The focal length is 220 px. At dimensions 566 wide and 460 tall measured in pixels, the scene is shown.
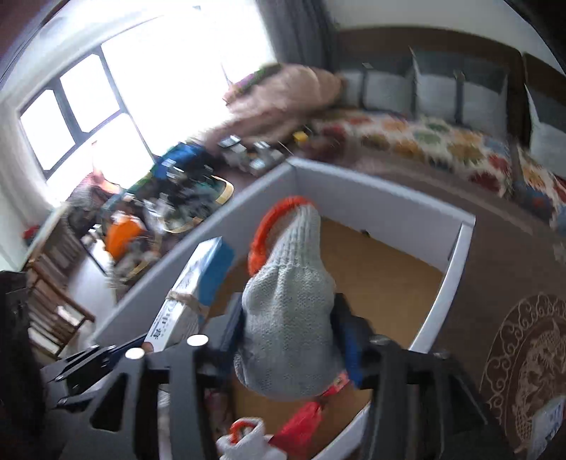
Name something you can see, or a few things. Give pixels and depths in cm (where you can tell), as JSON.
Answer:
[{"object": "container", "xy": [456, 255], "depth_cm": 16.5}, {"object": "orange cuff", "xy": [260, 247]}, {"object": "patterned cover", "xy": [442, 142], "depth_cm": 62.6}]

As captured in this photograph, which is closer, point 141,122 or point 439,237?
point 439,237

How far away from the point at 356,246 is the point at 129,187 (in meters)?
1.100

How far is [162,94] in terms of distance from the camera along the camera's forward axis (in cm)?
194.2

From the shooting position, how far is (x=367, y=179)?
10.91 inches

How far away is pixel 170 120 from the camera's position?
86.78 inches

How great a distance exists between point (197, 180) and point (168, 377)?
0.682m

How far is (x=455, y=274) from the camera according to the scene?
0.501ft

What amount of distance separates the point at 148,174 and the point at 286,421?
1.155 metres

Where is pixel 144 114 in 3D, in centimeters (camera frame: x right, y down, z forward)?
(-175.8, -158.4, 191.4)

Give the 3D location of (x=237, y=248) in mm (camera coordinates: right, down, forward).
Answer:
(-81, 9, 356)

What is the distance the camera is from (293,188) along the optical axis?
0.386 metres

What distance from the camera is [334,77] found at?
3.336ft

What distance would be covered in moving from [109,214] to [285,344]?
46.58 inches

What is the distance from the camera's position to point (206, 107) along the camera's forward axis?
2.442 meters

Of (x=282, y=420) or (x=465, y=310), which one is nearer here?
(x=282, y=420)

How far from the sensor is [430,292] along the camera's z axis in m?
0.241

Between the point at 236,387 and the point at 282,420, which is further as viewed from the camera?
the point at 236,387
